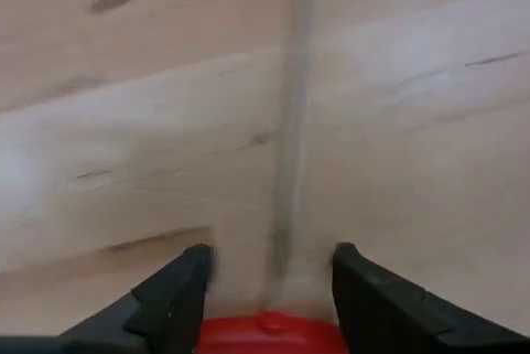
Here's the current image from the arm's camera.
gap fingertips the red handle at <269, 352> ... 1 inch
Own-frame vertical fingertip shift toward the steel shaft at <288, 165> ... up
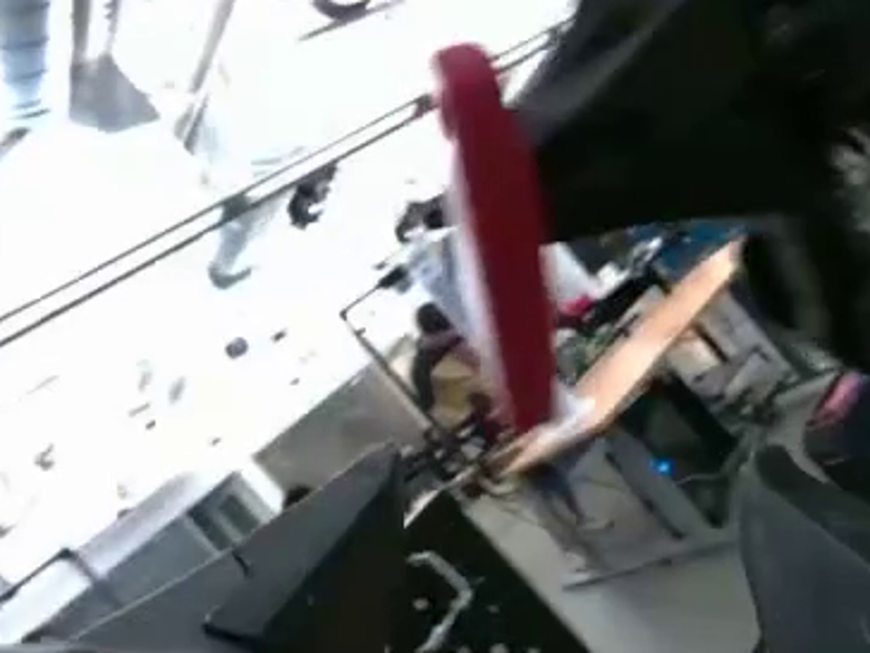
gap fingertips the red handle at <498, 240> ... 2 inches
